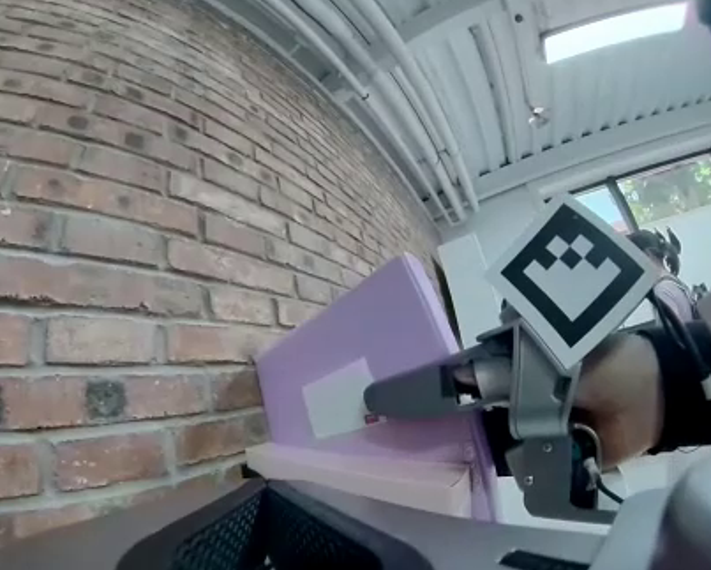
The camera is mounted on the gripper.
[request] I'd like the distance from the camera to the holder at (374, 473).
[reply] About 6.8 inches.
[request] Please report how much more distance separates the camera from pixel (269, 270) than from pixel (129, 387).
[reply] About 9.9 inches.
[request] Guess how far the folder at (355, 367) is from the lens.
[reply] About 9.0 inches.
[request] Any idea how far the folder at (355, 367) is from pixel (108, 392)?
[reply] About 9.3 inches.
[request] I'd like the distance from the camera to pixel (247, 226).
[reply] About 16.8 inches.
